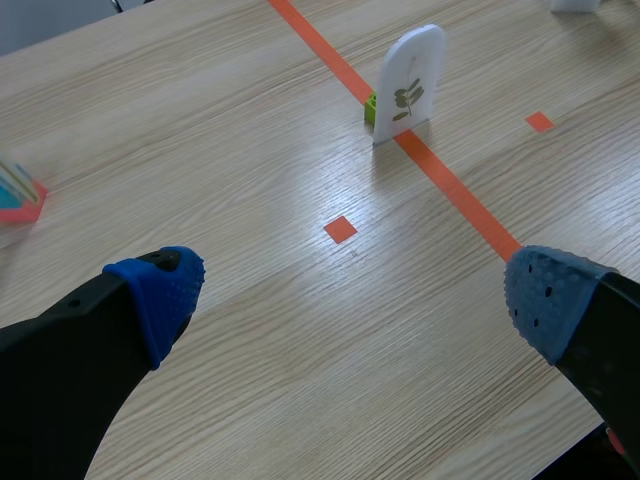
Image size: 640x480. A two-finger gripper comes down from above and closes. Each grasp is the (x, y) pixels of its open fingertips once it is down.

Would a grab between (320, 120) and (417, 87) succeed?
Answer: No

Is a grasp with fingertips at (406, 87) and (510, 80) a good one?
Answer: No

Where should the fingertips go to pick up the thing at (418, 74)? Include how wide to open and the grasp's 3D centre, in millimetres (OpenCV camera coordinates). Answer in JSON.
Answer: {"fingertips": [[360, 76], [460, 65]], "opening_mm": 79, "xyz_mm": [68, -138, 305]}

